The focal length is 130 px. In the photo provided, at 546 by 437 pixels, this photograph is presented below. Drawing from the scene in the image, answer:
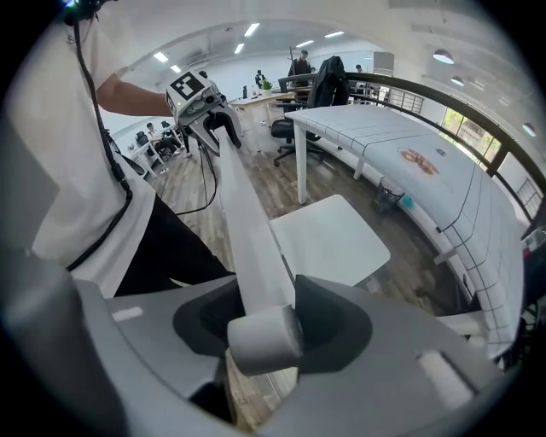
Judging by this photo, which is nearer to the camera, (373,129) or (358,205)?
(373,129)

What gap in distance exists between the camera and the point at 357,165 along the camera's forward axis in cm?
113.5

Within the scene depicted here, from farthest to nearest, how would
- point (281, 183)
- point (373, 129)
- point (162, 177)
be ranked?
point (162, 177)
point (281, 183)
point (373, 129)

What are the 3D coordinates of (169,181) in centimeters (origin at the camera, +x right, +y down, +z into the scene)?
(-201.6, -62.8, 206.7)

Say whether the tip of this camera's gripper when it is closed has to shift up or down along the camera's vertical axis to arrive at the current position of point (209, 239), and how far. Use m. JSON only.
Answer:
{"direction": "down", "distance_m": 0.188}

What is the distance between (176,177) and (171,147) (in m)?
1.822

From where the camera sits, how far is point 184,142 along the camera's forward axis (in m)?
2.357

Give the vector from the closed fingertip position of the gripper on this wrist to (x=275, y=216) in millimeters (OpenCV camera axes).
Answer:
(31, -29, 1050)

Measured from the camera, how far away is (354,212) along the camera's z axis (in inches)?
22.42

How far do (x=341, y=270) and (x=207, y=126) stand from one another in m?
0.608

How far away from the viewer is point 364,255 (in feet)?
1.452

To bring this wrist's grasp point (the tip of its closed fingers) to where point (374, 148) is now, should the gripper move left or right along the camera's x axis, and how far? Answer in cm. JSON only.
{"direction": "right", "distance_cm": 29.9}

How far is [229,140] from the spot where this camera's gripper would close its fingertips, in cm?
26.8

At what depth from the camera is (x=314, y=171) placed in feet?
4.717

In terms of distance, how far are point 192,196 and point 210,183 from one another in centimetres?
30.4

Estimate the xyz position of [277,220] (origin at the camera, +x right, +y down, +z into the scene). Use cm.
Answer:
(2.1, 3.3, 60.7)

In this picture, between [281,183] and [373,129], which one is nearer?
[373,129]

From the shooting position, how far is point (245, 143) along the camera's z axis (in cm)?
231.7

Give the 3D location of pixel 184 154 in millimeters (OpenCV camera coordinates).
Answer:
(-2313, -1559, 2804)

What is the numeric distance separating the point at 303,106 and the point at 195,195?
1.625 metres

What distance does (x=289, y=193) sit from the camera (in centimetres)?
129.4

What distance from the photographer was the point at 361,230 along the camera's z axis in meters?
0.509

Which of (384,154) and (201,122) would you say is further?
(384,154)

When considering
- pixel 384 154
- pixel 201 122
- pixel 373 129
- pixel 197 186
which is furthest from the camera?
pixel 197 186

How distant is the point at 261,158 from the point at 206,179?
0.878 metres

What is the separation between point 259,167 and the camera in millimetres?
1680

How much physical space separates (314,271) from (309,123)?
2.060ft
